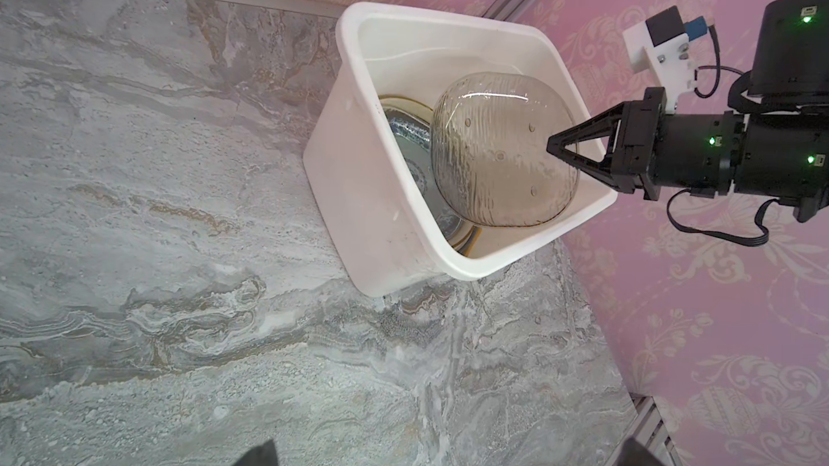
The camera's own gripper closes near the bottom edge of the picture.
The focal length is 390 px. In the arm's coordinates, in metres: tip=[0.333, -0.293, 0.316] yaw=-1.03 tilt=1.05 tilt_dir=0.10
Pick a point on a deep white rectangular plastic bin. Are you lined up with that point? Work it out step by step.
Deep white rectangular plastic bin: pixel (407, 49)
Where the gripper would land, going straight down: (218, 446)
Gap right in the image ≈ 0.071 m
Gap up in the image ≈ 0.330 m
Image right, in the arm's axes = (cos(yaw), sin(yaw)) = (cos(-1.03), sin(-1.03)) = (0.515, -0.857)
Image up, in the arm's axes = (-sin(yaw), cos(yaw)) = (0.857, 0.515)
Move = gap right × image right + gap up × image up = 0.071 × (0.515, -0.857) + 0.330 × (0.857, 0.515) = (0.319, 0.109) m
Target = tip + move = (0.333, -0.293) + (0.319, 0.109) = (0.652, -0.184) m
Length of the move = √(0.319² + 0.109²) = 0.337 m
Lined up (within 0.02 m)? 0.337 ≥ 0.02, so no
